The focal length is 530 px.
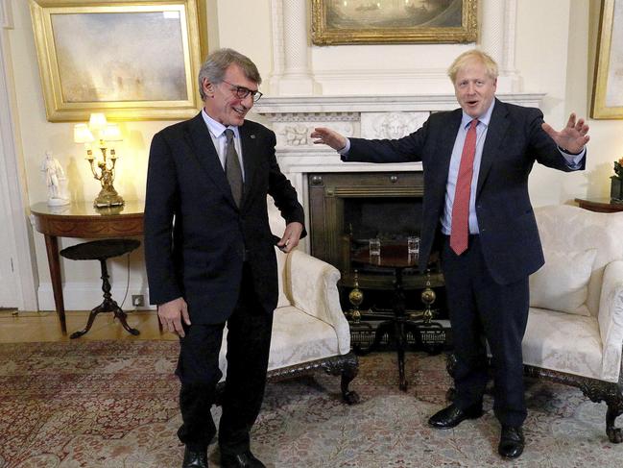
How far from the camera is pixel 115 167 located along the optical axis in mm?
3965

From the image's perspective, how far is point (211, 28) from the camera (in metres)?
3.79

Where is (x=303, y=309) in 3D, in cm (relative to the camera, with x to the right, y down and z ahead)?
(-4, 39, 273)

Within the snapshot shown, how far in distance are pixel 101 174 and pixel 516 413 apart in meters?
3.12

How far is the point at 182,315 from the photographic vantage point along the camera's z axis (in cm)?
179

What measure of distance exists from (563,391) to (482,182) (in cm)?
136

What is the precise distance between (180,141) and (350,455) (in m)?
1.45

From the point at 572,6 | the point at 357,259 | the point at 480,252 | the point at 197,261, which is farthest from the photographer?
the point at 572,6

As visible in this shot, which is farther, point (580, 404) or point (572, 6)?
point (572, 6)

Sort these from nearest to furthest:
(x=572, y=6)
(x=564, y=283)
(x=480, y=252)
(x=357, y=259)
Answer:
(x=480, y=252), (x=564, y=283), (x=357, y=259), (x=572, y=6)

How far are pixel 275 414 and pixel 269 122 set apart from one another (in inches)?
77.0

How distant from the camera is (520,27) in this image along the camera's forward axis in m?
3.44

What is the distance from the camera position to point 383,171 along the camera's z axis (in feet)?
11.9

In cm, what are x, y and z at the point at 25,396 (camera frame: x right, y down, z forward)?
(-150, 85, 281)

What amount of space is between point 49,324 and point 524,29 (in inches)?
151

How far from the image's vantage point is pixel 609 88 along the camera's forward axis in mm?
3656

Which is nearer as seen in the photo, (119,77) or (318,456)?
(318,456)

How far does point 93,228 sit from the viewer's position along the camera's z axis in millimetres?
3477

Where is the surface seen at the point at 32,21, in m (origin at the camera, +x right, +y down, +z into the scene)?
(-1.94, -1.47, 3.71)

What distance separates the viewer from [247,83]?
5.64 ft

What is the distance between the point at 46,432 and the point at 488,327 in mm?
2038

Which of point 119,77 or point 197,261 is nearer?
point 197,261

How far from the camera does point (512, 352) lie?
7.07 ft
